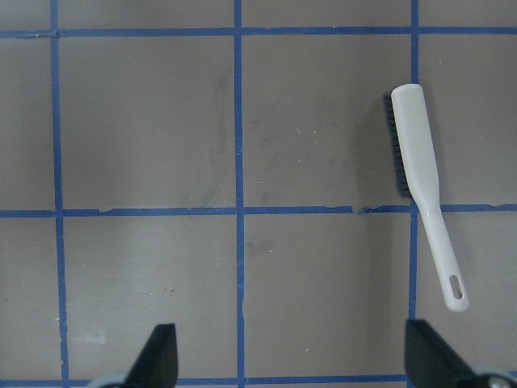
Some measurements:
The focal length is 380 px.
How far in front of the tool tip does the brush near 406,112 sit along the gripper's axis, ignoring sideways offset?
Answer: 31.5 cm
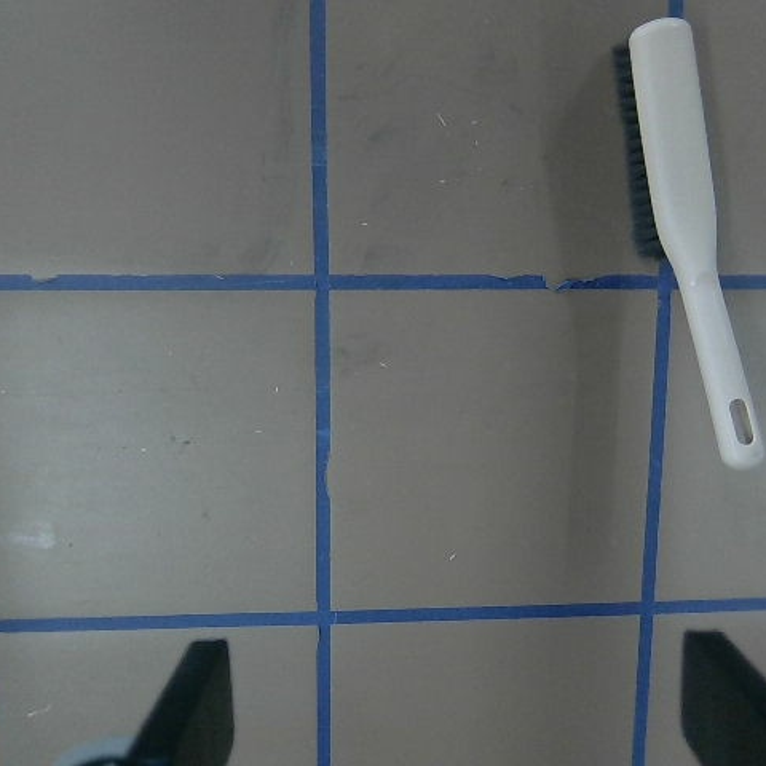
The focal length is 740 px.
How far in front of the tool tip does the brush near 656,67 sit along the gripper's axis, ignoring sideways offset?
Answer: 31.4 cm
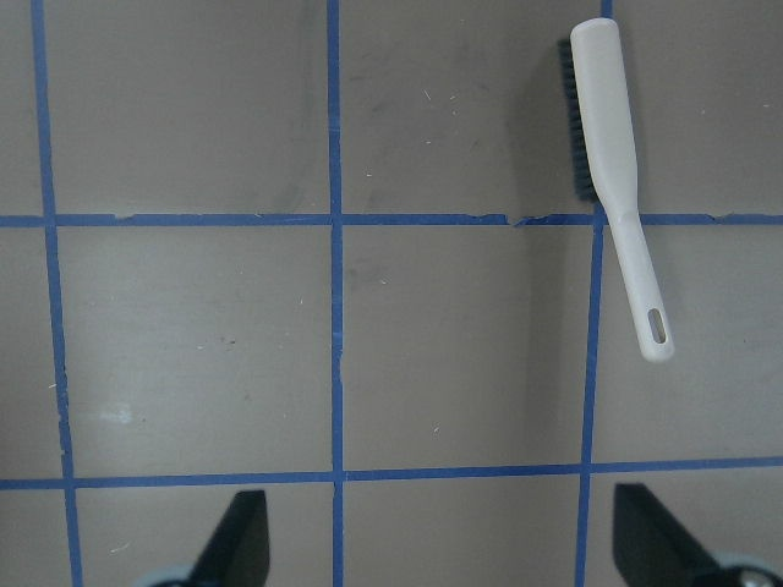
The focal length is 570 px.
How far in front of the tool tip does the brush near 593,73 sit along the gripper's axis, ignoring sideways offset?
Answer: 31.7 cm
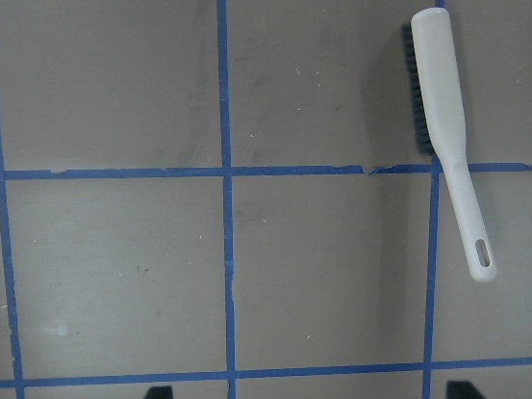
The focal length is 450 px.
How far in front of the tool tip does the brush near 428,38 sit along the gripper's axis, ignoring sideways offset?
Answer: 31.1 cm
